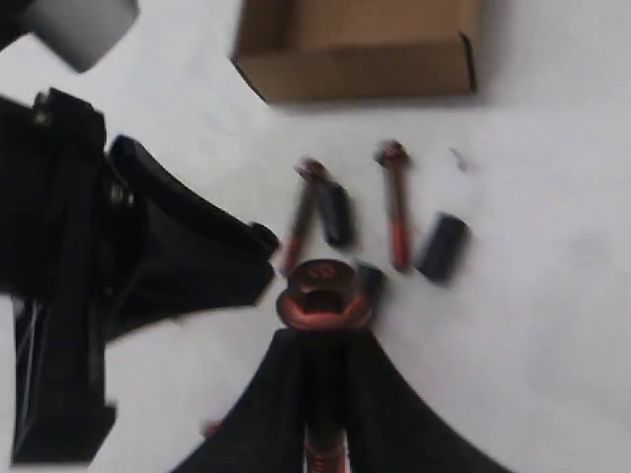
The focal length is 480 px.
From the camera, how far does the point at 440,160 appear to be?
0.963 ft

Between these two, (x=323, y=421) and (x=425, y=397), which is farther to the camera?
(x=425, y=397)

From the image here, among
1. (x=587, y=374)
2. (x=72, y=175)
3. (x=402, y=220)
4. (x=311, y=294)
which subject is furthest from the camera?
(x=402, y=220)

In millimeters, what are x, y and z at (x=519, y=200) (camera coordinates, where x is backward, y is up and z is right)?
(-270, 8, 110)

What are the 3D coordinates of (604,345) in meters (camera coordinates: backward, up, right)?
(-0.234, -0.062, 0.136)

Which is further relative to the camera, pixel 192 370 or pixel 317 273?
pixel 192 370

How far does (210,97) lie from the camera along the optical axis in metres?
0.372

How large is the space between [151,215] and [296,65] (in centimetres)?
13.7

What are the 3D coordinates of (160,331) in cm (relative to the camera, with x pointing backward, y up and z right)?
(-32.3, -7.7, -10.6)

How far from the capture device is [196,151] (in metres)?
0.361

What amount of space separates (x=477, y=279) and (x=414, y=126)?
0.340 ft

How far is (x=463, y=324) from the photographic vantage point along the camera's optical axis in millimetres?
259

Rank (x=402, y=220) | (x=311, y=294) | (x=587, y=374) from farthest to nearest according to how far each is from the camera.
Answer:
(x=402, y=220)
(x=587, y=374)
(x=311, y=294)

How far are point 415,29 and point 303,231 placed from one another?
0.154 metres

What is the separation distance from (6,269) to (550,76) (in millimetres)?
287

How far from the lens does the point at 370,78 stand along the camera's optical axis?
0.987ft

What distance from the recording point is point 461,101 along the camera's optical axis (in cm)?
30.1

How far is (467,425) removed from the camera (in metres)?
0.243

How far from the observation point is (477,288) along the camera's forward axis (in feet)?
0.862

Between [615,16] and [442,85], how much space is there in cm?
10.5

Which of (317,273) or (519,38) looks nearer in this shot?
(317,273)

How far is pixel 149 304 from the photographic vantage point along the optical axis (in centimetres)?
21.6
